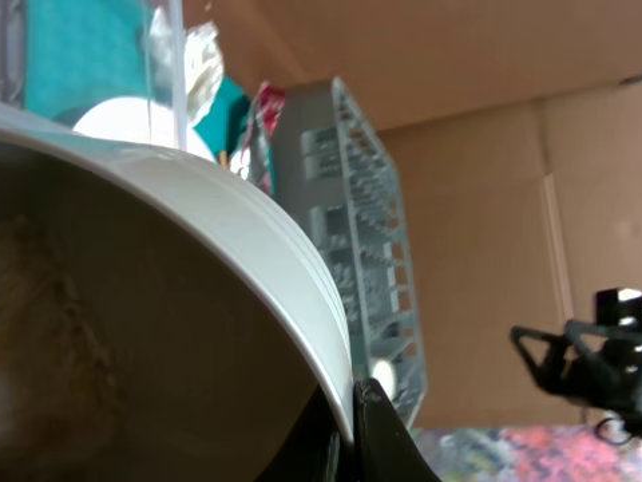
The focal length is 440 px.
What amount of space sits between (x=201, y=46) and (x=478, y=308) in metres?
0.909

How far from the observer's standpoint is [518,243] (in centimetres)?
103.6

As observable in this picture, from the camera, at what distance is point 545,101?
41.34 inches

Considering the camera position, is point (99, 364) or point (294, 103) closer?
point (99, 364)

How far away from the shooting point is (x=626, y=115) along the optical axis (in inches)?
38.75

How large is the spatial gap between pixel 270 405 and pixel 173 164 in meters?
0.076

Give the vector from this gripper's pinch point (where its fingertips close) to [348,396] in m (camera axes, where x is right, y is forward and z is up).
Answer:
(-0.001, -0.018, 0.006)

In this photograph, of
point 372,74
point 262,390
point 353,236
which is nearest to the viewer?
point 262,390

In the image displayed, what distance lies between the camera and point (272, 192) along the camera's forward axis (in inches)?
20.84

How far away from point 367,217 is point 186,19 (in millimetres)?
470

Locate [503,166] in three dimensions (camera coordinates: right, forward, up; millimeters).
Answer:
(462, 1068, 188)

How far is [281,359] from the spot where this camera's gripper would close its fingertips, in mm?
30

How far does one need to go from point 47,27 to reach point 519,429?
1.130m

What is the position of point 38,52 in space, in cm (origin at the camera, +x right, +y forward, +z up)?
(-16.1, 25.8, 10.7)

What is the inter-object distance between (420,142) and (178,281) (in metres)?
1.097

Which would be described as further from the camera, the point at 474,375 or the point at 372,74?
the point at 474,375

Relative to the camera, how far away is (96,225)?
11.8cm

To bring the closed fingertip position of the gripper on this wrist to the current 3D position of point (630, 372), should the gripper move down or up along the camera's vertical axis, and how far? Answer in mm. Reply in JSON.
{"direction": "down", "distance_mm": 86}

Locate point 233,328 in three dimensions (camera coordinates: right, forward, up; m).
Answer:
(-0.025, 0.126, -0.025)

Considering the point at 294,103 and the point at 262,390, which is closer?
the point at 262,390

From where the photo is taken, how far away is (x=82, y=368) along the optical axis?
132 mm

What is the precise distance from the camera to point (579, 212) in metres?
0.997

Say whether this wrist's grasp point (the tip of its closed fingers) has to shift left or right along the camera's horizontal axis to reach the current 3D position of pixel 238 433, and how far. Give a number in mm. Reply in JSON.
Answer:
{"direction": "left", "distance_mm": 31}

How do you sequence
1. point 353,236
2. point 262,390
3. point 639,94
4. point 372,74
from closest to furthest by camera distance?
point 262,390
point 353,236
point 372,74
point 639,94

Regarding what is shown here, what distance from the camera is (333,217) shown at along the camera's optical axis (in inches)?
20.62

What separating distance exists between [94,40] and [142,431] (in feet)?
0.876

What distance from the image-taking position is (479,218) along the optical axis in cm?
107.3
